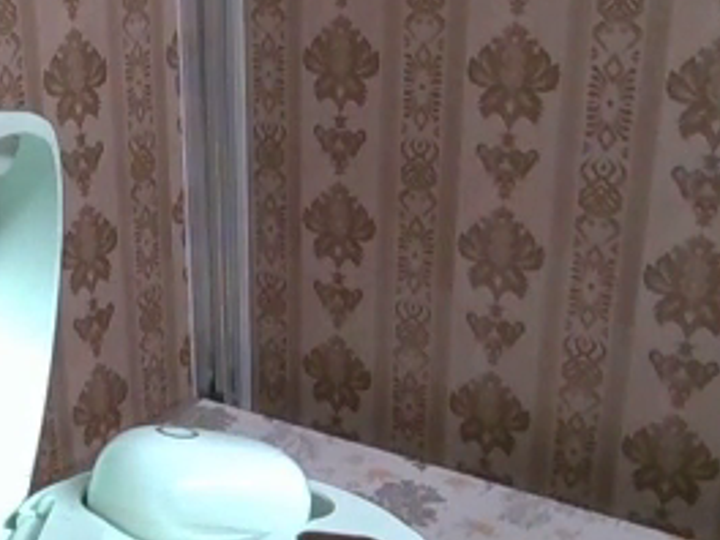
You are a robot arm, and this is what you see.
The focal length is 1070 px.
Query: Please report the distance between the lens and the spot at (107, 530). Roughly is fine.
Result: Roughly 0.09 meters.
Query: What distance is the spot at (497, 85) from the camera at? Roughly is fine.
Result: I'd say 0.80 meters.
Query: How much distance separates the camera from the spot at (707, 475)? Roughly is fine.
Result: Around 0.80 meters.
